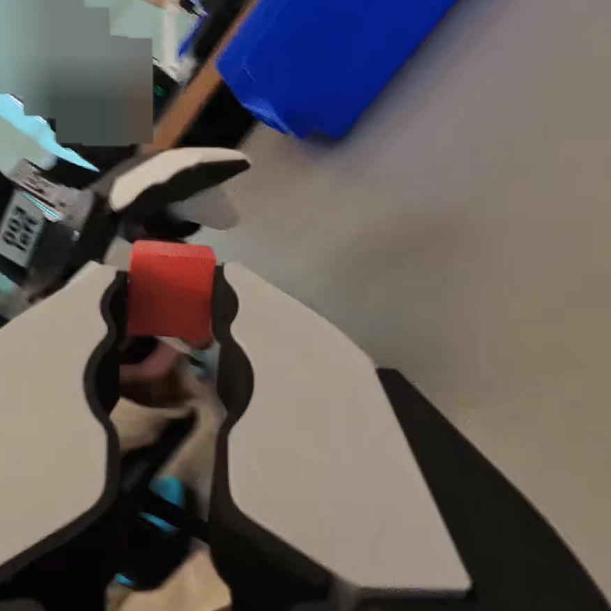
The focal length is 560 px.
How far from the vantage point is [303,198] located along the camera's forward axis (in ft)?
1.51

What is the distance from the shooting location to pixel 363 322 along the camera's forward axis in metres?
0.29

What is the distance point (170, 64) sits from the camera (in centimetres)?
123.5

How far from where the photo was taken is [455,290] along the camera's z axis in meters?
0.26

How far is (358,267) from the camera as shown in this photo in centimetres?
32.9

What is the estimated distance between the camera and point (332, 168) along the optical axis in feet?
1.48

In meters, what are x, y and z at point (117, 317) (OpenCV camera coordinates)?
(-0.041, 0.003, 0.115)

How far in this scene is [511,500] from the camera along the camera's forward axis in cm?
8.0

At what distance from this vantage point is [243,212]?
0.57m

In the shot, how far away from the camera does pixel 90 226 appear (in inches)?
11.77
